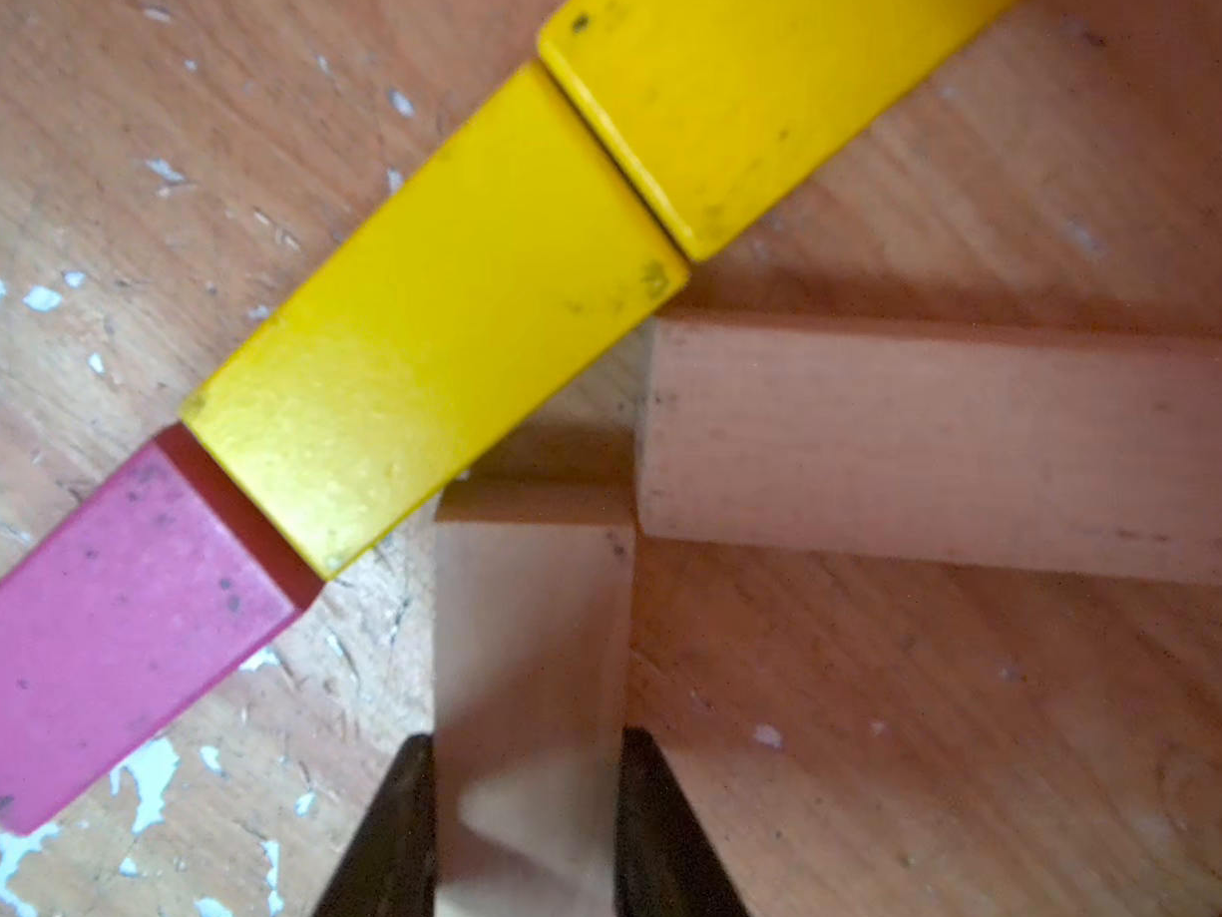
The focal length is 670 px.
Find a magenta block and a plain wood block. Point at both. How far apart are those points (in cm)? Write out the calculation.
Magenta block: at (87, 645), depth ≈ 8.9 cm
Plain wood block: at (531, 625), depth ≈ 8.4 cm
Gap in the image plane ≈ 5.9 cm
Depth gap = 8.9 − 8.4 = 0.5 cm
Straight-line distance = √(gap in the image plane² + depth gap²) = √(5.9² + 0.5²) = 5.9 cm
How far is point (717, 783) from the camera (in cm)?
10.3
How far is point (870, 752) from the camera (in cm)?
10.0
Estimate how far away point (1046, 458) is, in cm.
7.5
